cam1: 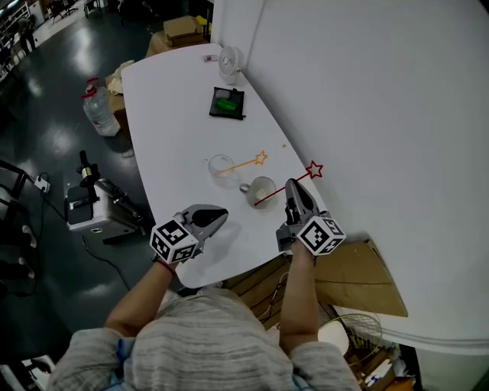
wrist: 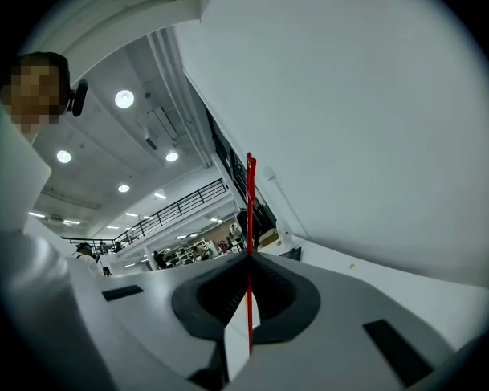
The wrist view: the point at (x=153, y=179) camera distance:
4.92 meters
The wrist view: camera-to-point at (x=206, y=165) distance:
5.66 meters
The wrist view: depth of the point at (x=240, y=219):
3.56 meters
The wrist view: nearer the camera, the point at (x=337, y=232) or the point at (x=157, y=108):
the point at (x=337, y=232)
